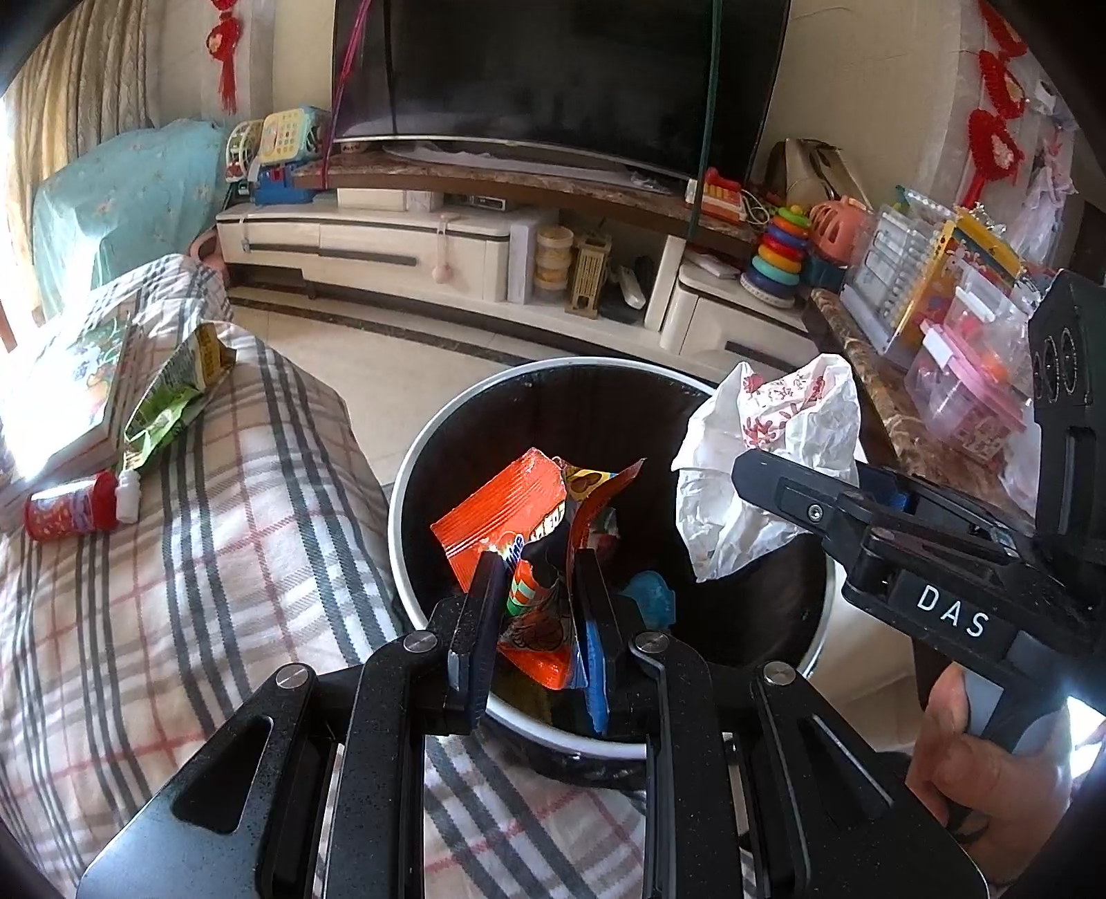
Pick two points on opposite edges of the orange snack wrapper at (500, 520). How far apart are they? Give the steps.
Actual span ≈ 4.4 cm
Opposite edges: (448, 562), (563, 471)
Apparent span = √((563 − 448)² + (562 − 471)²) = 147 px
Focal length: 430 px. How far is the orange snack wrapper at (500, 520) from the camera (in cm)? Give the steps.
Depth = focal length × actual span ÷ apparent span = 430 × 4.4 ÷ 147 = 12.9 cm
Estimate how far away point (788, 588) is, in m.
0.176
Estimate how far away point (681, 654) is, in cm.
7.1
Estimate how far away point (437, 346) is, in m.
1.092
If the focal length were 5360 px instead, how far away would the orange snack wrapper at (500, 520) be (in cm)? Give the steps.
Depth = focal length × actual span ÷ apparent span = 5360 × 4.4 ÷ 147 = 160.4 cm
